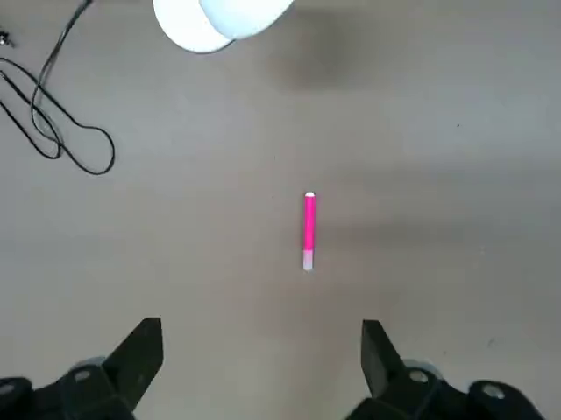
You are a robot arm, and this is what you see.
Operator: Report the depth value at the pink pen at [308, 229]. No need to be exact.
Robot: 57 cm
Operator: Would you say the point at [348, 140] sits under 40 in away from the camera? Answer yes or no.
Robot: yes
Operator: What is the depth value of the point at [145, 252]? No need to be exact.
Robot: 59 cm
